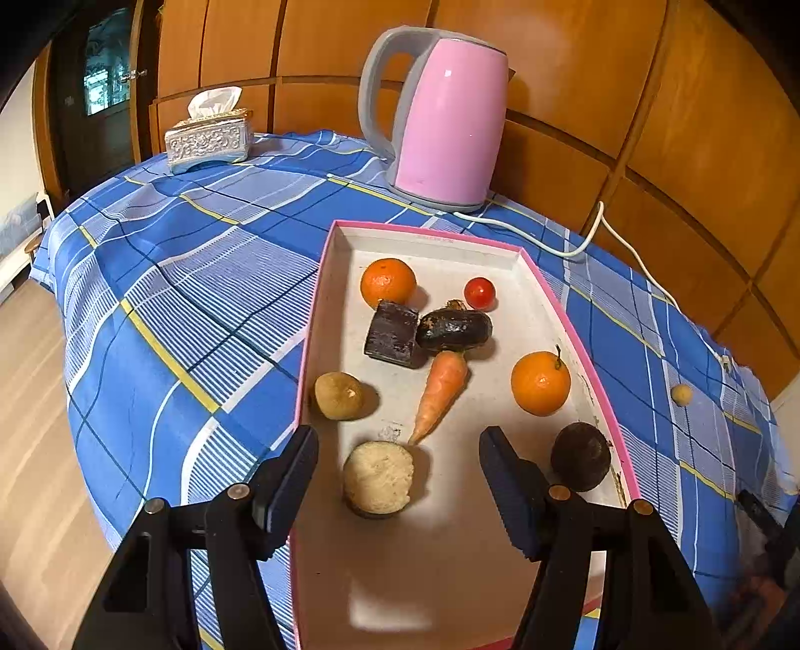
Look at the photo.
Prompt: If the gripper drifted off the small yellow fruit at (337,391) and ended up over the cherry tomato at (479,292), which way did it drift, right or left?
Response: right

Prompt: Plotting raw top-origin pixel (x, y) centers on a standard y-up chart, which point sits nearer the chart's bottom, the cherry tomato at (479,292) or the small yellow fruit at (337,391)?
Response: the cherry tomato

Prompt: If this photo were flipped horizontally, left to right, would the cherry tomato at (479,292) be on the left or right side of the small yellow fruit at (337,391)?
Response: left

